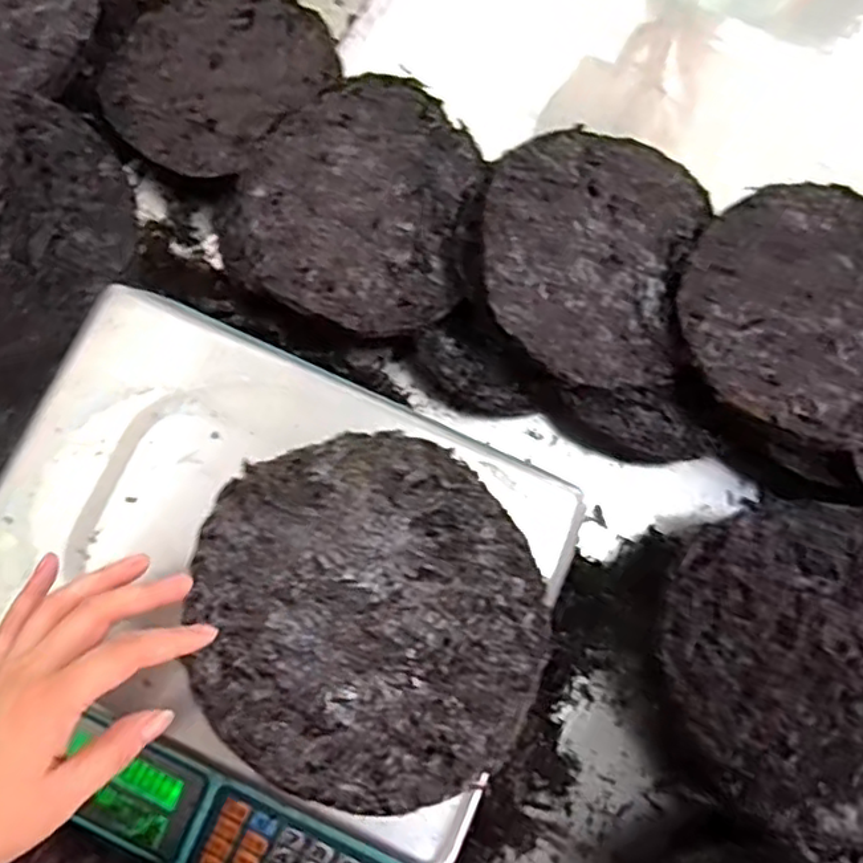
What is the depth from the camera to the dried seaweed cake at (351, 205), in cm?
60.7
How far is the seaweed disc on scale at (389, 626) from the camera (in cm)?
42.4
